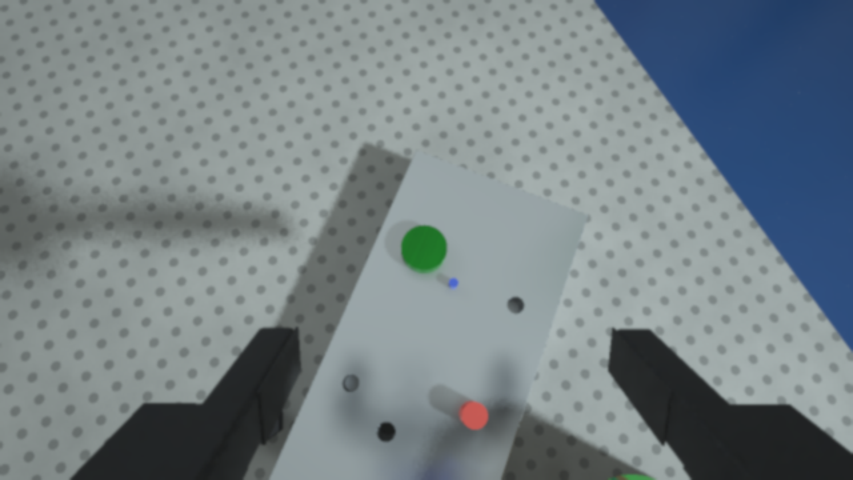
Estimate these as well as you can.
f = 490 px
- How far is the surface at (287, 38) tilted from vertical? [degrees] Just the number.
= 90
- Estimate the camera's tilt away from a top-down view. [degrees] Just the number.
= 16
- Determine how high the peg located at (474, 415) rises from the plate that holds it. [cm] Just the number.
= 1.5
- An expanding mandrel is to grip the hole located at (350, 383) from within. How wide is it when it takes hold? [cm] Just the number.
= 0.9
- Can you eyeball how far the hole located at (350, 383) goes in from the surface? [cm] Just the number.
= 1.2
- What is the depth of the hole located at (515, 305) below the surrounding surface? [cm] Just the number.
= 1.4
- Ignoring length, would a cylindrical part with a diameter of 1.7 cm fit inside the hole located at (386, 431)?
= no
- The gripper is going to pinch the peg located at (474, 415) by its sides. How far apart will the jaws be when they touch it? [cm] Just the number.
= 1.2
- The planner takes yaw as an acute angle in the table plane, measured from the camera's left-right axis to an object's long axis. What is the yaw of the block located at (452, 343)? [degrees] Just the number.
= 68
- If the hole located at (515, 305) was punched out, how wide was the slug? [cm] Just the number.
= 0.9
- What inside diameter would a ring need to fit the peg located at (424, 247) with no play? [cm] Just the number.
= 2.4
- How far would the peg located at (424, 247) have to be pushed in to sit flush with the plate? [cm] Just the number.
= 0.8
